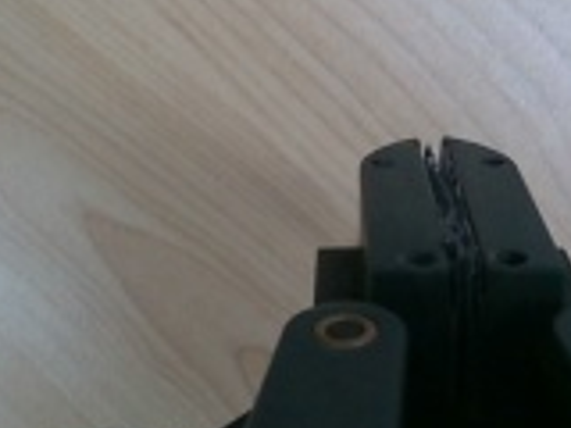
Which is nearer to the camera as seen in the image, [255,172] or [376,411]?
[376,411]

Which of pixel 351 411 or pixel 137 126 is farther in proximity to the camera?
pixel 137 126

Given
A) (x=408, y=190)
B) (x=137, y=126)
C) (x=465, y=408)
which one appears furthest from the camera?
(x=137, y=126)

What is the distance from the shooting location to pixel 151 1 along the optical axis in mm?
215

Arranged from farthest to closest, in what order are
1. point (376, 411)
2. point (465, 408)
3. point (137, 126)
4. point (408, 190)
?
point (137, 126) → point (408, 190) → point (465, 408) → point (376, 411)

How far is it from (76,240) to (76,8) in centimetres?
6.4

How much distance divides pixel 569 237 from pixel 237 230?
8.9 cm

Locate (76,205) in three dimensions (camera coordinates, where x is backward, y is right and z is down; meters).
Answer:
(-0.222, -0.057, -0.003)

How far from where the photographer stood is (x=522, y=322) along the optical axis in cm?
8.0

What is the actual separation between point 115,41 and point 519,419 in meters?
0.169

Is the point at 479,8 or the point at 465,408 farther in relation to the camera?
the point at 479,8

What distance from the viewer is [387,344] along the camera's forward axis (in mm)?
72

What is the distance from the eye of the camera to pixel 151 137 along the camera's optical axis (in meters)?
0.218

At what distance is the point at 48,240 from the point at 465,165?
0.144 meters

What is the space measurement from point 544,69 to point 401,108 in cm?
3.9

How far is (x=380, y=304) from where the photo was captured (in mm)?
82

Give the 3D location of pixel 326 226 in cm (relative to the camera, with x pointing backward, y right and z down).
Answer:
(-21.1, 1.2, 0.3)

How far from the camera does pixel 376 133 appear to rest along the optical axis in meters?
0.207

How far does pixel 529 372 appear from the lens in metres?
0.080

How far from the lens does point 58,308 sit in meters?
0.225

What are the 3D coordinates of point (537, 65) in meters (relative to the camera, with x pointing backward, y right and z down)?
(-0.198, 0.067, -0.039)

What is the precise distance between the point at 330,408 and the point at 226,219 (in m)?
0.154

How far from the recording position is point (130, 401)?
0.223 metres
